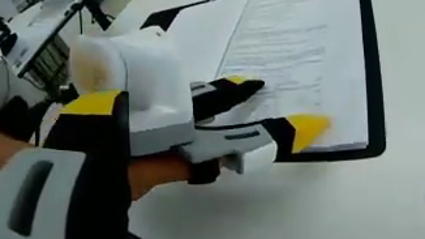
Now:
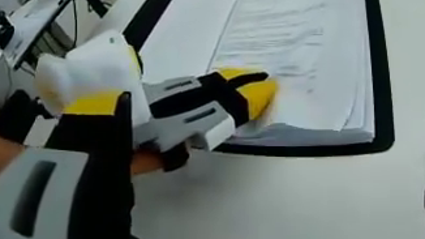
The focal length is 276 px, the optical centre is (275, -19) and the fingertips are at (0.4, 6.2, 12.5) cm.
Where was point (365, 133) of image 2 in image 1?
[360, 141]
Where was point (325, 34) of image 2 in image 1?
[326, 53]
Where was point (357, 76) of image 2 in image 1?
[354, 91]
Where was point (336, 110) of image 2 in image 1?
[335, 123]
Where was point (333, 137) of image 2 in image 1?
[331, 145]
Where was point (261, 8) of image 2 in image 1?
[264, 25]
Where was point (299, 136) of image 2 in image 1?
[301, 144]
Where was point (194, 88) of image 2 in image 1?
[208, 91]
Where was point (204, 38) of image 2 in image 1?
[209, 53]
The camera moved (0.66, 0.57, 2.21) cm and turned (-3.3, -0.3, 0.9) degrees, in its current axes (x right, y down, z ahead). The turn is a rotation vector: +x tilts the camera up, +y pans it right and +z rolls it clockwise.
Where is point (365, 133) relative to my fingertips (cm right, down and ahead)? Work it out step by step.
In image 1: (360, 141)
Lens distortion: too large to triangulate
Estimated depth ≈ 17.7 cm
Right of the camera ≈ 6.8 cm
Down from the camera ≈ 11.5 cm
From the fingertips = (right, down, depth) − fingertips = (6.8, 11.5, 17.7) − (0.4, 6.2, 12.5) = (6.4, 5.3, 5.2) cm
Between the fingers? no
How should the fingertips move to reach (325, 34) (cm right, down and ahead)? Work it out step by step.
In image 1: (326, 53)
Lens distortion: small
Corrected for the turn = (326, 53) rotated by (3.3, 0.3, -0.9) degrees = (328, 36)
Shift in x = 328 − 325 = 3 px, too small to triangulate
Estimated depth ≈ 28.2 cm
Right of the camera ≈ 5.2 cm
Down from the camera ≈ 5.6 cm
From the fingertips = (right, down, depth) − fingertips = (5.2, 5.6, 28.2) − (0.4, 6.2, 12.5) = (4.8, -0.6, 15.7) cm
Between the fingers? no
